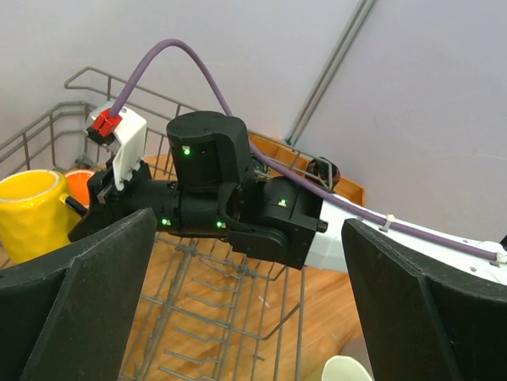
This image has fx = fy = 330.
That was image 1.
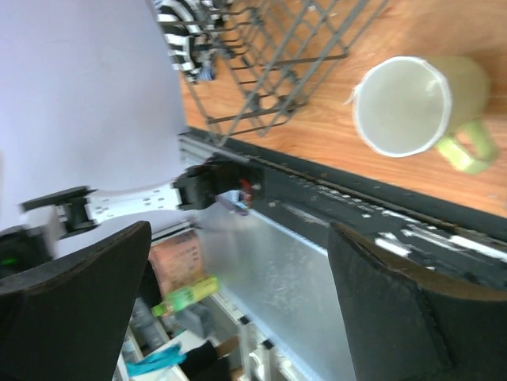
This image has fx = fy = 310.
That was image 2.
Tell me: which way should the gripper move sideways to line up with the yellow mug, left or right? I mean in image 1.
Left.
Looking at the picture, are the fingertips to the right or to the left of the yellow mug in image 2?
Left.
